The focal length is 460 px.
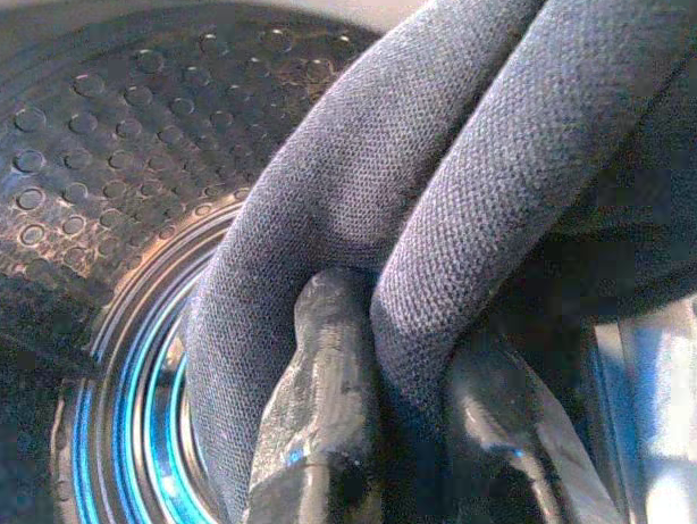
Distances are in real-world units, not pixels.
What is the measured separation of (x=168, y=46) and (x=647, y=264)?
33.2 cm

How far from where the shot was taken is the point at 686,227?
0.075 metres

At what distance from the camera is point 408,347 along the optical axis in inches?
2.57

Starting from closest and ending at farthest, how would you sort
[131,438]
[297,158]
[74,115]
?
[297,158] < [74,115] < [131,438]

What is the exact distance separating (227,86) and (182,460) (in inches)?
17.31

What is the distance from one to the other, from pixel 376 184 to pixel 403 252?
2.2 centimetres

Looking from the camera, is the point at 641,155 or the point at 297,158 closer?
the point at 641,155

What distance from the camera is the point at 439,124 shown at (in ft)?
0.258

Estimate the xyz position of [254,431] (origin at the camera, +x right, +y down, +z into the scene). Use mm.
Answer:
(-19, 34, 92)

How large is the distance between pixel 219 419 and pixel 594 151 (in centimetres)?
8.2

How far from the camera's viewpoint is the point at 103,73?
0.322 m

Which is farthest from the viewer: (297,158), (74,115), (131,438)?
(131,438)

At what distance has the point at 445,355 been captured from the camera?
65mm

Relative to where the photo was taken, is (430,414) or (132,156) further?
(132,156)

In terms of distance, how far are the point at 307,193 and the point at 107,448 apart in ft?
1.761

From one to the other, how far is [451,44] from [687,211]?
0.046m

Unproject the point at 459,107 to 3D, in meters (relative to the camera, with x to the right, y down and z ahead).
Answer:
(0.019, -0.026, 0.076)

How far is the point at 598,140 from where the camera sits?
6.0 cm

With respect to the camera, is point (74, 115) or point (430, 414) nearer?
point (430, 414)

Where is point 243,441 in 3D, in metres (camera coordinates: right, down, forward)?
(-0.021, 0.036, 0.091)

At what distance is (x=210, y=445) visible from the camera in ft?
0.312

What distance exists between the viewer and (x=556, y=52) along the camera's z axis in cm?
6.1

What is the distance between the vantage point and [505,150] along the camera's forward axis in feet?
0.204
